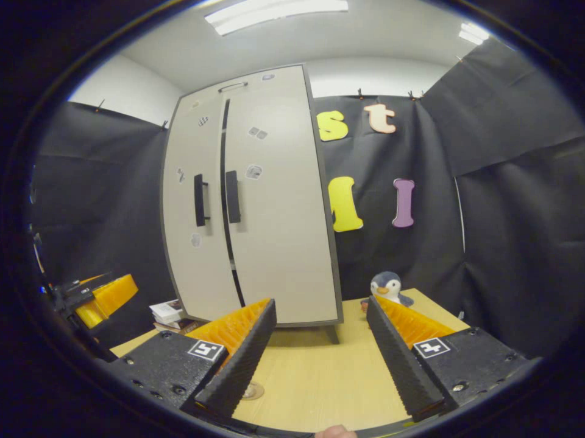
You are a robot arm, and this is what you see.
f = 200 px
In the real scene, pixel 478,201 and pixel 378,244 are separated by 25 in, point to point.
In the real scene, pixel 278,253 and pixel 380,291 are separated by 15 in, point to point.
In the real scene, pixel 239,183 and pixel 284,249 are separated by 9 in, point to point.
The image puts pixel 378,244 at a depth of 36 in.
